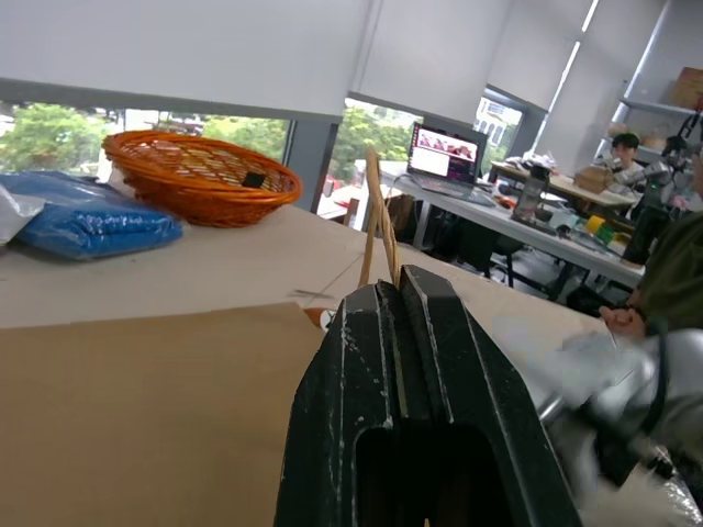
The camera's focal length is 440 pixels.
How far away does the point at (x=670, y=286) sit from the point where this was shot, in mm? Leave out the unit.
906
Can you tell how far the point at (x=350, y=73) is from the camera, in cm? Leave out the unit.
140.6
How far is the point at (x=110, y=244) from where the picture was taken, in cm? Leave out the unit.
43.6
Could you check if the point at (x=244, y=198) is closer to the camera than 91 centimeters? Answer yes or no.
Yes.
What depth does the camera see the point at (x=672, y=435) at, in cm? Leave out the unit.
24.8
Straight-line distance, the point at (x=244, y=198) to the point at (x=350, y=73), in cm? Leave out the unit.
102.3
